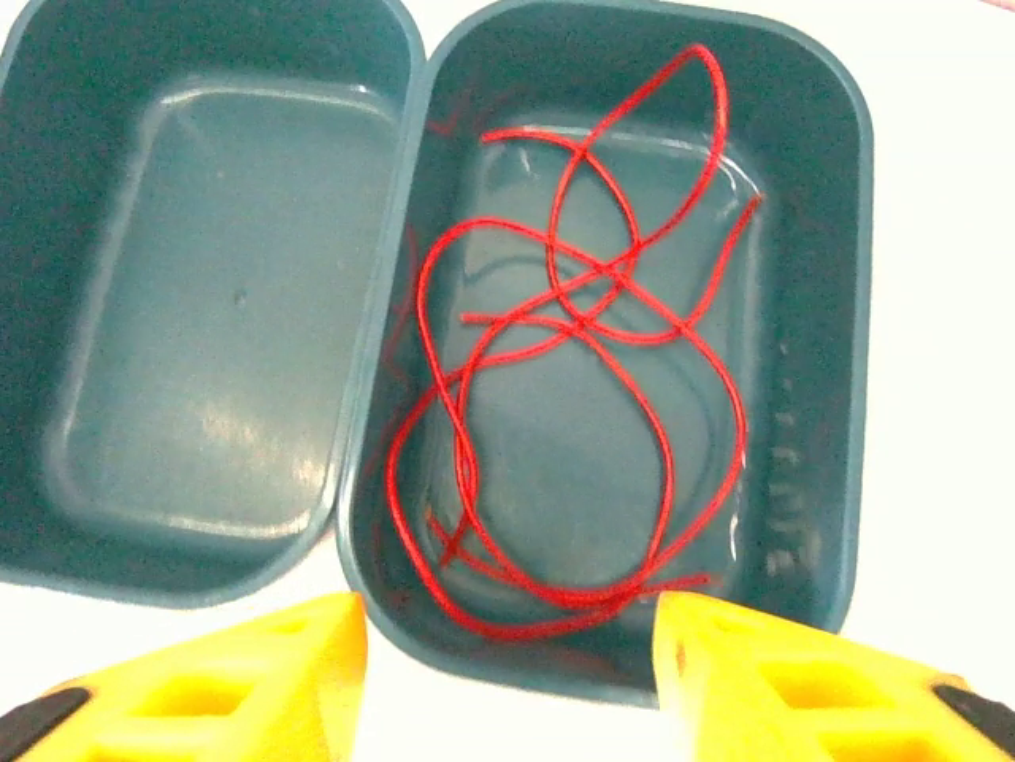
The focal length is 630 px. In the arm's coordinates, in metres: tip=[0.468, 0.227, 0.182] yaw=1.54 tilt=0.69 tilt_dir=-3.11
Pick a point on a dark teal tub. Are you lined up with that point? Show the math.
Dark teal tub: pixel (841, 238)
Spot straight below the gripper: (527, 571)
Gap right in the image ≈ 0.114 m
Gap up in the image ≈ 0.117 m
Image right, in the arm's axes = (cos(yaw), sin(yaw)) = (cos(1.54), sin(1.54)) = (0.031, 1.000)
Image up, in the arm's axes = (-sin(yaw), cos(yaw)) = (-1.000, 0.031)
Move = gap right × image right + gap up × image up = 0.114 × (0.031, 1.000) + 0.117 × (-1.000, 0.031) = (-0.113, 0.118) m
Target = tip + move = (0.468, 0.227) + (-0.113, 0.118) = (0.355, 0.345) m
Distance to move = √((-0.113)² + 0.118²) = 0.163 m
Lined up (within 0.02 m)? 0.163 ≥ 0.02, so no
